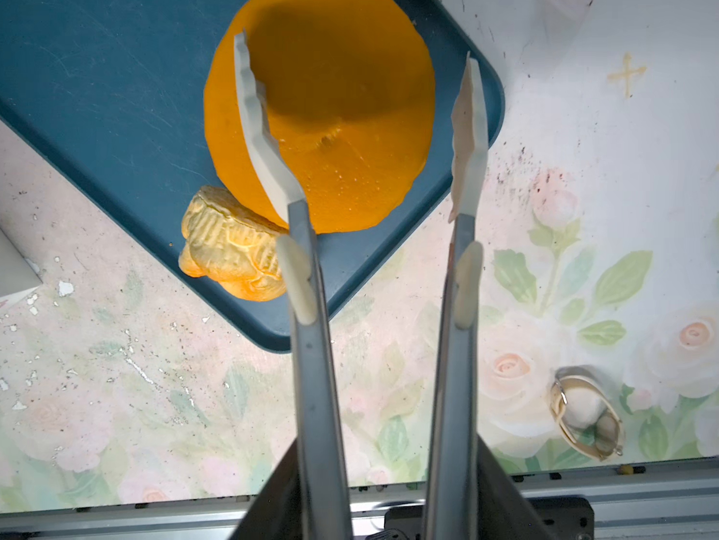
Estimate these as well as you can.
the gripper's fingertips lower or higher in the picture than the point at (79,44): lower
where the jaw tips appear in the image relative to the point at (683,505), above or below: above
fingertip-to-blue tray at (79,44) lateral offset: 21.8 centimetres left
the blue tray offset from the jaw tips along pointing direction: 22.1 centimetres
